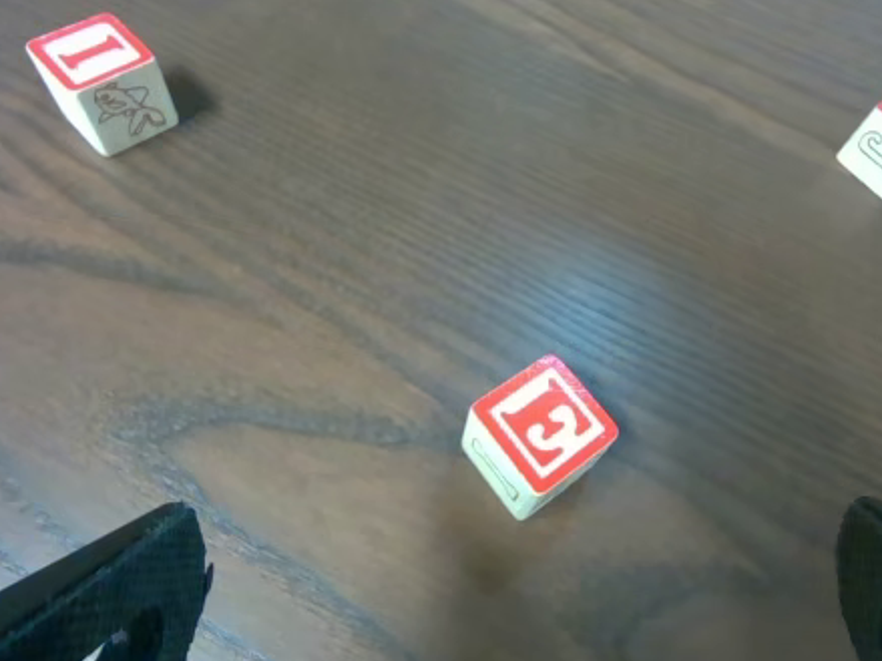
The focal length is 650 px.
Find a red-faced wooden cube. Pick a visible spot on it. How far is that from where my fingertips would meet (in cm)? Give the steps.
Where the fingertips would meet: at (508, 553), depth ≈ 9.5 cm
Red-faced wooden cube: at (541, 434), depth ≈ 17.2 cm
Ahead = object depth - fingertip depth = 17.2 - 9.5 = 7.7 cm
Right of the fingertips ≈ 0.8 cm
Down from the fingertips ≈ -0.3 cm
Distance = √(ahead² + right² + down²) = √(7.7² + 0.8² + (-0.3)²) = 7.7 cm
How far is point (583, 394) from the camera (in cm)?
18.0
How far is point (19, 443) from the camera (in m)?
0.180
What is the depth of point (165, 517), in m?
0.090
